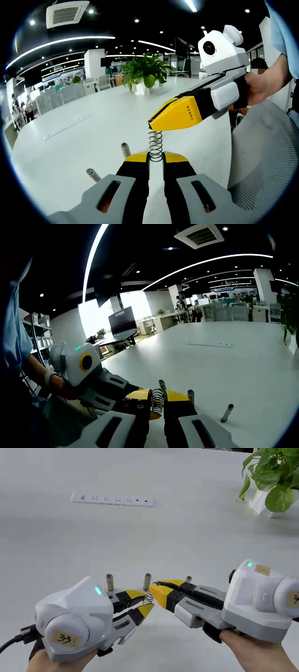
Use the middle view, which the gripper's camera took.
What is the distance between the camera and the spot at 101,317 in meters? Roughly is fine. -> 3.8
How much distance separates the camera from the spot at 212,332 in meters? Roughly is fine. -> 0.6
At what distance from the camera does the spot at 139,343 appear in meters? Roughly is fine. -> 0.9
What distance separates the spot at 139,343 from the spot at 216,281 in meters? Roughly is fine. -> 6.3
